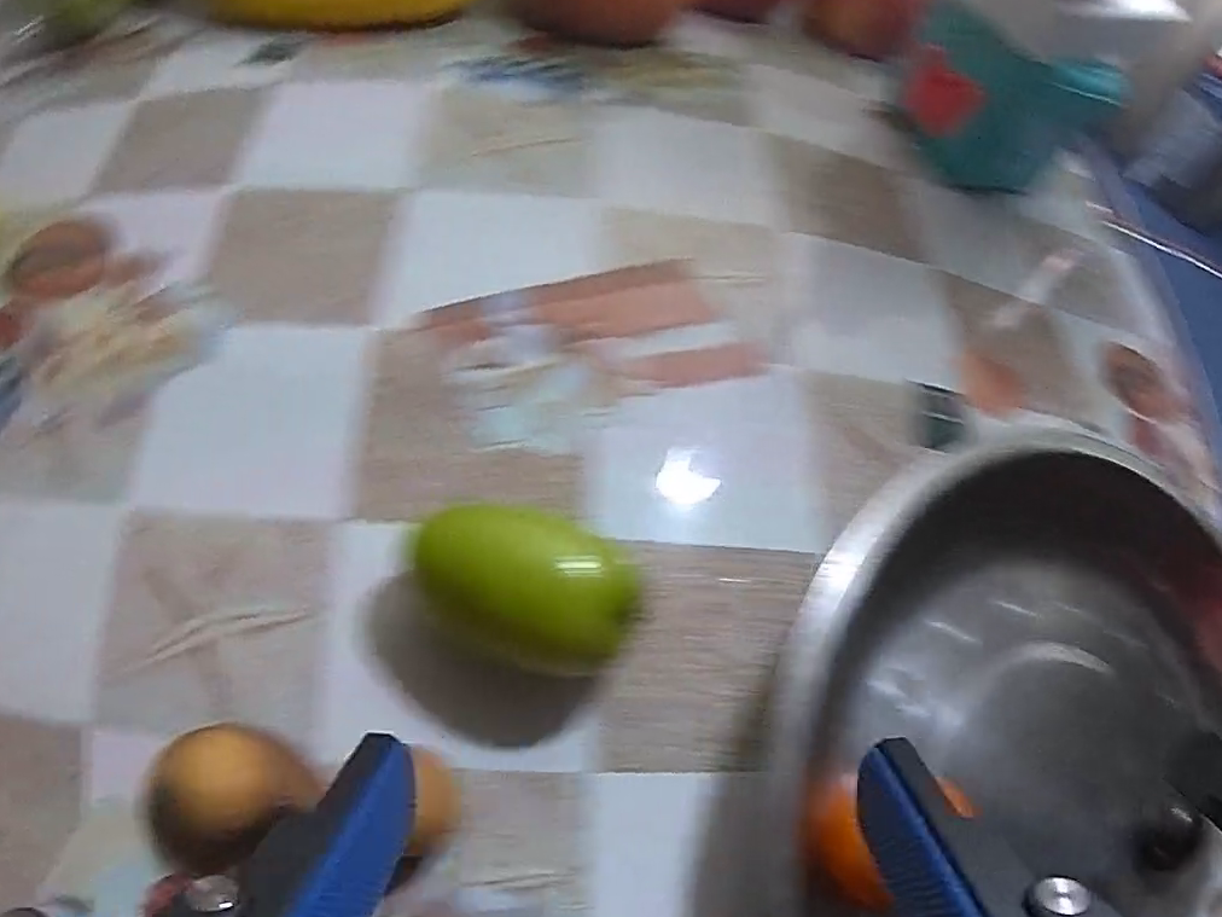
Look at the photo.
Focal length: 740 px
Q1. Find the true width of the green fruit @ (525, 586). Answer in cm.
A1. About 3.4cm.

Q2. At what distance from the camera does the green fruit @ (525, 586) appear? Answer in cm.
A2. About 15.8cm.

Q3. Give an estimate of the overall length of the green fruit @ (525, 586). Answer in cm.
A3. About 5.2cm.

